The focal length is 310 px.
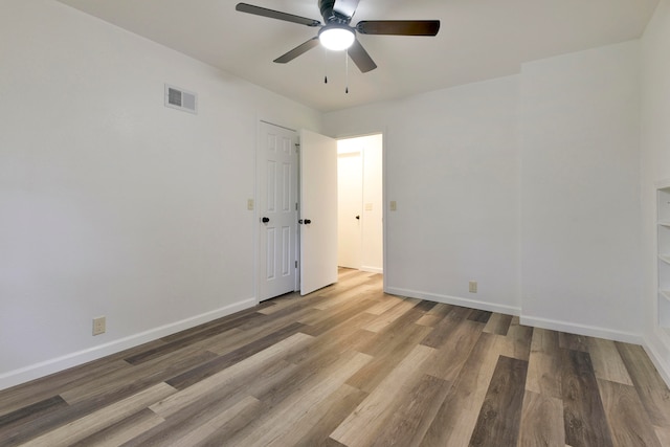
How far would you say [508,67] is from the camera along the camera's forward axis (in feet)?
9.68

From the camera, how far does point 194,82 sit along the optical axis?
9.28 feet

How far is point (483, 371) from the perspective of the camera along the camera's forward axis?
2.09 metres

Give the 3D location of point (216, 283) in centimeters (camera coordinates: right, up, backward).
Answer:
(-116, -58, -305)

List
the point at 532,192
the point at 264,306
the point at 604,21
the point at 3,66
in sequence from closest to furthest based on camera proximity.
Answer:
1. the point at 3,66
2. the point at 604,21
3. the point at 532,192
4. the point at 264,306

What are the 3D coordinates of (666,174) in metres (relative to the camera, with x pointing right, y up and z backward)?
(2.10, 0.31, -1.99)

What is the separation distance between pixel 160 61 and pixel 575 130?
353 cm

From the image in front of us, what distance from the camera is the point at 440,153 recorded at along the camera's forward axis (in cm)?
355

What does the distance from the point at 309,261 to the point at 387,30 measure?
8.89ft

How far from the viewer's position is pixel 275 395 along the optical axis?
1812mm

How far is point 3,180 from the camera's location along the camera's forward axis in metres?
1.85

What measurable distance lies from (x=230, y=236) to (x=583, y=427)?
2939 millimetres

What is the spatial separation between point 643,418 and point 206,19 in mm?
3538

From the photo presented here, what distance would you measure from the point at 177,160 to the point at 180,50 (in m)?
0.93

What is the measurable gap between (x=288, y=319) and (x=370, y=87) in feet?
8.50

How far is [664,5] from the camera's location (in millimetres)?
1951

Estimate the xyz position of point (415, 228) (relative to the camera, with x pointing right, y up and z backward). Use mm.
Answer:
(957, -63, -3746)

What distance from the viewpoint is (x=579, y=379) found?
6.49ft

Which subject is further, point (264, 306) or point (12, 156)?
point (264, 306)

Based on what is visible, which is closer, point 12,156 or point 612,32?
point 12,156

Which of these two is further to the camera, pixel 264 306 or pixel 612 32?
pixel 264 306

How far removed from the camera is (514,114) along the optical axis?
311 cm

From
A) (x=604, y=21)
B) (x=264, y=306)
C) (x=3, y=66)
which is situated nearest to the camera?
(x=3, y=66)
